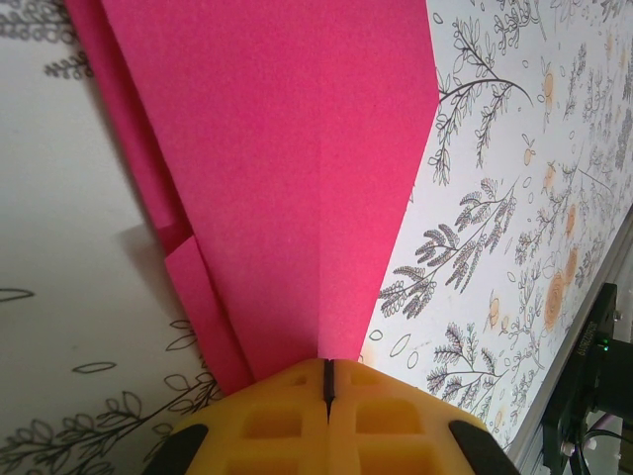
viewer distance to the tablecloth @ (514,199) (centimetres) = 17.8
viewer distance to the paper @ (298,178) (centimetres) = 8.0
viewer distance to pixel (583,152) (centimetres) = 26.0
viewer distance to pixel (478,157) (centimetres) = 14.6
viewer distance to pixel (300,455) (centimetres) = 5.5
